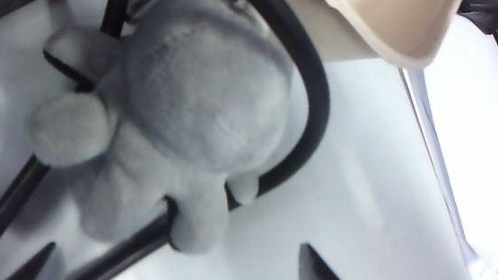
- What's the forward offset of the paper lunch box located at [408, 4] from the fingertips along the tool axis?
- 144 millimeters
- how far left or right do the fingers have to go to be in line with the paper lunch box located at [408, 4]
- right 107 millimeters
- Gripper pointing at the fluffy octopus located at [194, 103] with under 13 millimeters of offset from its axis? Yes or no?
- no
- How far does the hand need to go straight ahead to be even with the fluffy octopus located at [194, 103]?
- 26 millimeters
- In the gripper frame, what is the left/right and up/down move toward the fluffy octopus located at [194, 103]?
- right 3 millimeters, then up 24 millimeters
